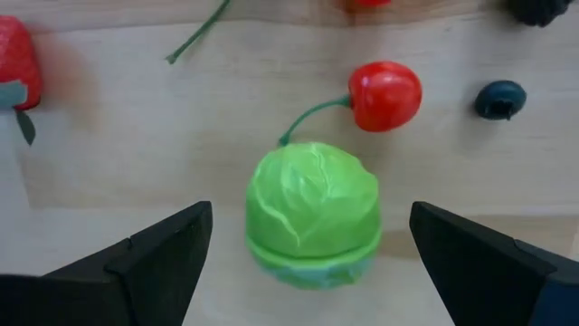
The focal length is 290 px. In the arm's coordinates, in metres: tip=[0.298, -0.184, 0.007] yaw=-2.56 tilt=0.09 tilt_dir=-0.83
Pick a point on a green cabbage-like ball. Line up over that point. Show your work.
Green cabbage-like ball: at (311, 211)
Where the gripper would land: (318, 216)
Offset right in the image ≈ -0.004 m
Offset up in the image ≈ 0.010 m
Image right, in the arm's axes = (cos(yaw), sin(yaw)) = (cos(-2.56), sin(-2.56)) = (-0.836, -0.549)
Image up, in the arm's axes = (-sin(yaw), cos(yaw)) = (0.549, -0.836)
Move = offset right · image right + offset up · image up = -0.004 · (-0.836, -0.549) + 0.010 · (0.549, -0.836) = (0.009, -0.006) m
New position = tip + move = (0.298, -0.184) + (0.009, -0.006) = (0.307, -0.190) m
Length of the move = √(0.009² + (-0.006)²) = 0.011 m
Lined up already (within 0.02 m)? 0.011 < 0.02, so yes
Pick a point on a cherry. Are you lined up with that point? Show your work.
Cherry: at (385, 95)
Where the gripper would land: (318, 216)
Offset right in the image ≈ 0.021 m
Offset up in the image ≈ 0.043 m
Image right, in the arm's axes = (cos(yaw), sin(yaw)) = (cos(-2.56), sin(-2.56)) = (-0.836, -0.549)
Image up, in the arm's axes = (-sin(yaw), cos(yaw)) = (0.549, -0.836)
Move = offset right · image right + offset up · image up = 0.021 · (-0.836, -0.549) + 0.043 · (0.549, -0.836) = (0.006, -0.047) m
New position = tip + move = (0.298, -0.184) + (0.006, -0.047) = (0.304, -0.231) m
Length of the move = √(0.006² + (-0.047)²) = 0.047 m
Lined up (within 0.02 m)? 0.047 ≥ 0.02, so no
